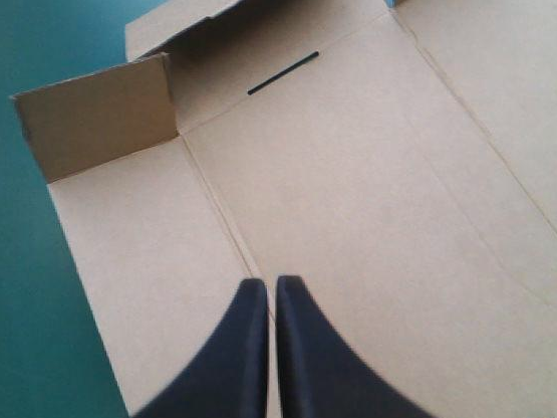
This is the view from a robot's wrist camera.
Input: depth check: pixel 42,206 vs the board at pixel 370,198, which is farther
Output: Pixel 42,206
